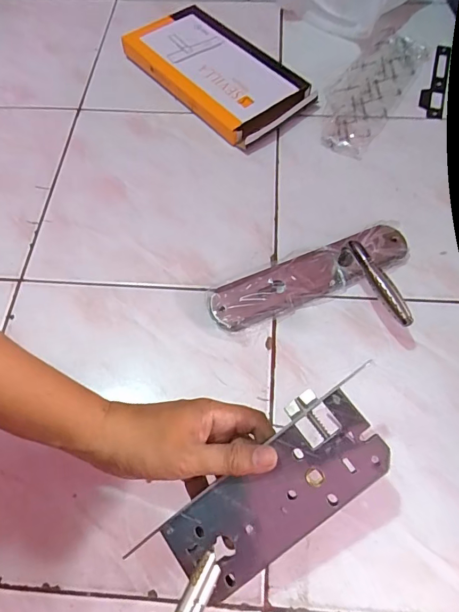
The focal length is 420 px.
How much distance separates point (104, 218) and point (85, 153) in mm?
131

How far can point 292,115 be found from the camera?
621mm

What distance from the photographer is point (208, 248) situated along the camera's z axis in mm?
519

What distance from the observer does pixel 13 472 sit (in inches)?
16.24

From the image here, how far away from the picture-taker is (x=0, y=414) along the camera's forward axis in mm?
298

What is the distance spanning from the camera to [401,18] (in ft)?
2.48

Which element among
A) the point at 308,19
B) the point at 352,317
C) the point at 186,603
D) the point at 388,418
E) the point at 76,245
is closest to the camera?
the point at 186,603

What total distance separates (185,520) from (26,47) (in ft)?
2.60

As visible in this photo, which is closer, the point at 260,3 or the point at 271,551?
the point at 271,551

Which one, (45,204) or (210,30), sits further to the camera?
(210,30)

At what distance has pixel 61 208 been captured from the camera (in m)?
0.56

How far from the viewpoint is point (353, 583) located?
36.3 cm

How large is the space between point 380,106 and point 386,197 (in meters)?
0.18

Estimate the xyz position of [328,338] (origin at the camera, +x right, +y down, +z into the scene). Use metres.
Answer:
(0.109, 0.036, 0.468)

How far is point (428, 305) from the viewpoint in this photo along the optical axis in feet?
1.60

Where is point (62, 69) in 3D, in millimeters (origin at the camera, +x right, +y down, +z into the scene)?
(-271, -384, 688)

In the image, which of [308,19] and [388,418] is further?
[308,19]

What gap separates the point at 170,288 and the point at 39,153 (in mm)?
303

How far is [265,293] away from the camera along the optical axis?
47.6 centimetres

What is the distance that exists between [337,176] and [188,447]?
434 mm

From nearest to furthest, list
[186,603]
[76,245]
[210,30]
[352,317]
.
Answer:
[186,603] < [352,317] < [76,245] < [210,30]

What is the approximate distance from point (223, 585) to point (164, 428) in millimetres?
121

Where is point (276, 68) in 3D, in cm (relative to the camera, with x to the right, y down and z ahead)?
(7.0, -35.4, 63.1)
